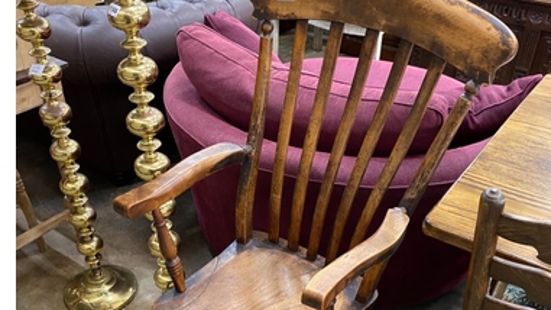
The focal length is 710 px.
distance from camera to the brass barley twist lamp stand at (65, 154): 1.90 meters.
the pink upholstered sofa depth: 1.84 meters.
